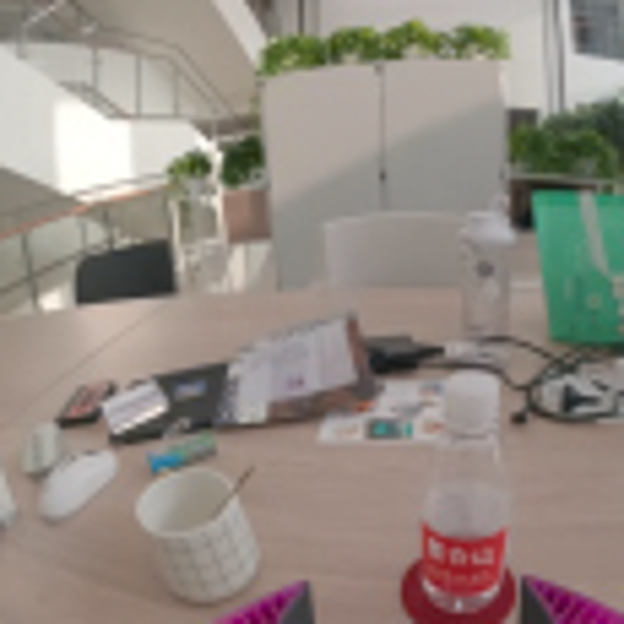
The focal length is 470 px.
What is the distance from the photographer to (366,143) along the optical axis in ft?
9.300

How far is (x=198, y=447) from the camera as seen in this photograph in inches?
20.48

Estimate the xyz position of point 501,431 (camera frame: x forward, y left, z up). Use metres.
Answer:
(0.488, -0.211, -0.131)

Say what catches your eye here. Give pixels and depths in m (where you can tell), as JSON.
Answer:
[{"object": "white mug", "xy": [203, 529], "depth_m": 0.300}, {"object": "small clear bottle", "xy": [463, 523]}]

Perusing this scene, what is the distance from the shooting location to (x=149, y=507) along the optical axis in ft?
1.113

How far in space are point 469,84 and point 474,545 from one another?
288.6 cm

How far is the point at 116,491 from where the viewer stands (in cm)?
47.4

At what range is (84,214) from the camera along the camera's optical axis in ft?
13.603

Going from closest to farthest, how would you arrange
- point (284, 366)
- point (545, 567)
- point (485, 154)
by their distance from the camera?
1. point (545, 567)
2. point (284, 366)
3. point (485, 154)

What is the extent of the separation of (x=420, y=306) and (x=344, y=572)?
674 mm

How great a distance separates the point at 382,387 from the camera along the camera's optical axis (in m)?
0.622

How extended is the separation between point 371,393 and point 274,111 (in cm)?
275.3

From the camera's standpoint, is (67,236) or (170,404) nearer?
(170,404)

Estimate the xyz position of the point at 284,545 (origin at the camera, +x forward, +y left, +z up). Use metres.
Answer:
(0.371, 0.030, -0.195)

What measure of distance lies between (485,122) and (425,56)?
0.581 meters

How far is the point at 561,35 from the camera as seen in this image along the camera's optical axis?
4868 millimetres

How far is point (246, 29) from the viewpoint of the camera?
5.918 meters

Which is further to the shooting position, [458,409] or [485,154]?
[485,154]
